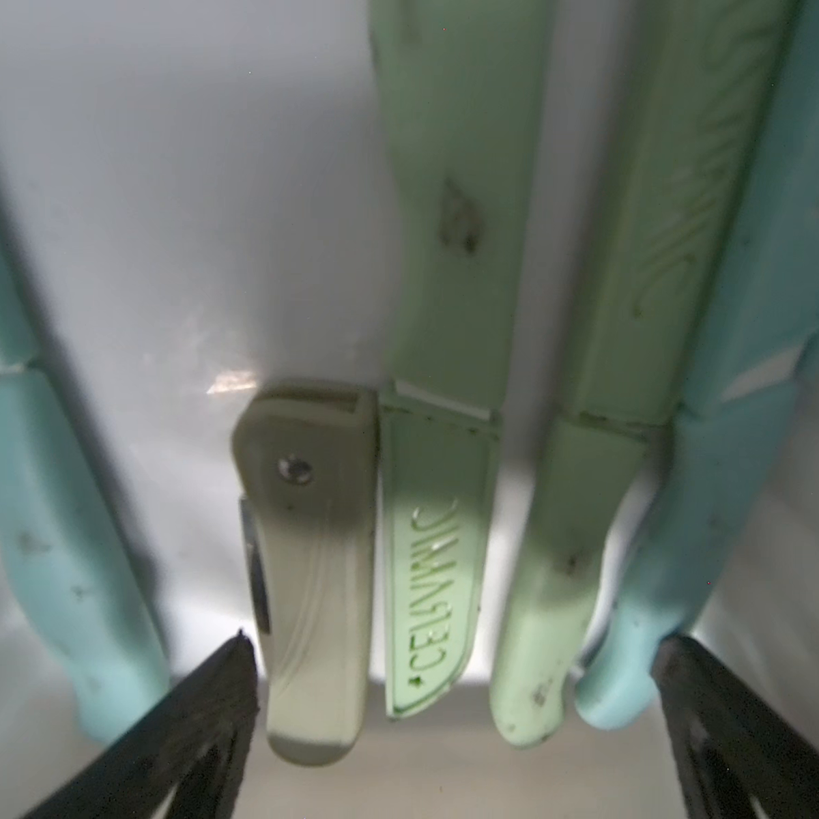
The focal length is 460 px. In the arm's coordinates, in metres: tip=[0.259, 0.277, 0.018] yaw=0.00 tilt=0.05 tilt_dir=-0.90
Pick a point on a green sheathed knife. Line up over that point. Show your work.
Green sheathed knife: at (435, 567)
Going straight down, the gripper lands at: (470, 663)
Offset right in the image ~ -0.006 m
Offset up in the image ~ 0.027 m
Image right, in the arm's axes = (cos(yaw), sin(yaw)) = (cos(0.00), sin(0.00)) = (1.000, 0.000)
Image up, in the arm's axes = (-sin(yaw), cos(yaw)) = (0.000, 1.000)
Move = offset right * image right + offset up * image up = -0.006 * (1.000, 0.000) + 0.027 * (0.000, 1.000) = (-0.006, 0.027) m
Target = tip + move = (0.259, 0.277) + (-0.006, 0.027) = (0.253, 0.304) m
Distance to move = sqrt((-0.006)**2 + 0.027**2) = 0.028 m
Lined up already (within 0.02 m)? 0.028 >= 0.02, so no
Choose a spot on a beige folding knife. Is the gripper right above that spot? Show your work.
Beige folding knife: at (314, 602)
Going straight down, the gripper lands at: (470, 663)
Offset right in the image ~ -0.027 m
Offset up in the image ~ 0.024 m
Image right, in the arm's axes = (cos(yaw), sin(yaw)) = (cos(0.00), sin(0.00)) = (1.000, 0.000)
Image up, in the arm's axes = (-sin(yaw), cos(yaw)) = (0.000, 1.000)
Move = offset right * image right + offset up * image up = -0.027 * (1.000, 0.000) + 0.024 * (0.000, 1.000) = (-0.027, 0.024) m
Target = tip + move = (0.259, 0.277) + (-0.027, 0.024) = (0.232, 0.301) m
Distance to move = sqrt((-0.027)**2 + 0.024**2) = 0.036 m
Lined up (within 0.02 m)? 0.036 >= 0.02, so no
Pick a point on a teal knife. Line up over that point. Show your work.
Teal knife: at (44, 525)
Going straight down, the gripper lands at: (470, 663)
Offset right in the image ~ -0.070 m
Offset up in the image ~ 0.037 m
Image right, in the arm's axes = (cos(yaw), sin(yaw)) = (cos(0.00), sin(0.00)) = (1.000, 0.000)
Image up, in the arm's axes = (-sin(yaw), cos(yaw)) = (0.000, 1.000)
Move = offset right * image right + offset up * image up = -0.070 * (1.000, 0.000) + 0.037 * (0.000, 1.000) = (-0.070, 0.037) m
Target = tip + move = (0.259, 0.277) + (-0.070, 0.037) = (0.189, 0.314) m
Distance to move = sqrt((-0.070)**2 + 0.037**2) = 0.079 m
Lined up already (within 0.02 m)? 0.079 >= 0.02, so no
